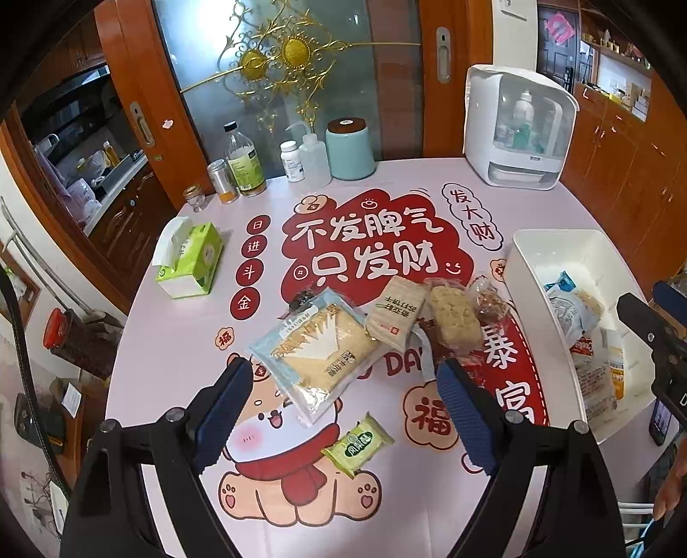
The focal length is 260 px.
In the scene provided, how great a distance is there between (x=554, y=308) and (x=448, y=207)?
30.5cm

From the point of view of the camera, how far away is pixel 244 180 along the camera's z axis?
0.576m

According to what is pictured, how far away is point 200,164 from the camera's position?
1.960ft

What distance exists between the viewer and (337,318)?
34.7 centimetres

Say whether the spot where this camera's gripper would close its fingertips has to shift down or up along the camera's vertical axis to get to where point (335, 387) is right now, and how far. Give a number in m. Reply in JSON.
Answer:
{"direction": "down", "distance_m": 0.081}

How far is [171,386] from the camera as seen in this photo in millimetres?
342

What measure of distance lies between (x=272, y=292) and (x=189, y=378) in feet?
0.653

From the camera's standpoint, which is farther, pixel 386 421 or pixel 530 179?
pixel 530 179

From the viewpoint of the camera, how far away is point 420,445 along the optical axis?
0.869ft

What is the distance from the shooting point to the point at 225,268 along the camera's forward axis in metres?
0.476

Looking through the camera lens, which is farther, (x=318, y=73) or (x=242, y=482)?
(x=318, y=73)

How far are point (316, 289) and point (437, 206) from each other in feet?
1.015

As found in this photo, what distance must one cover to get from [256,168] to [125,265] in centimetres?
112.9

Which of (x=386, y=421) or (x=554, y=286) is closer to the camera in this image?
(x=386, y=421)

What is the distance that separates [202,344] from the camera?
0.383 m

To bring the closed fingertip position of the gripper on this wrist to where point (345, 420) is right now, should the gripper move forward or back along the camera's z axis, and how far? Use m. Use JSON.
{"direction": "forward", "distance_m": 0.165}

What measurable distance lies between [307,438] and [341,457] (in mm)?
51

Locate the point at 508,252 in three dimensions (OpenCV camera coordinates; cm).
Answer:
(30.8, -7.1, 41.4)

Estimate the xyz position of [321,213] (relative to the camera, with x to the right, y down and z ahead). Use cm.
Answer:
(-4.1, -16.1, 53.2)

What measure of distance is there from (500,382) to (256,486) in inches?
13.49

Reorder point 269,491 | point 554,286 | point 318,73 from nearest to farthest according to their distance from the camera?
point 269,491 → point 554,286 → point 318,73

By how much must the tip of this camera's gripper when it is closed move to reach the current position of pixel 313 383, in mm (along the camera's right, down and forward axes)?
(-34, 78, 175)

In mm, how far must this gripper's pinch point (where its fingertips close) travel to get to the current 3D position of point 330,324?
209

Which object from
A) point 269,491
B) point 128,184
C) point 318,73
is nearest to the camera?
point 269,491

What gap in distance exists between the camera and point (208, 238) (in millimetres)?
451

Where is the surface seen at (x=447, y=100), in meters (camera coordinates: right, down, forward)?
(0.275, -0.494, 0.514)

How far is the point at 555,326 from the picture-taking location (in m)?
0.238
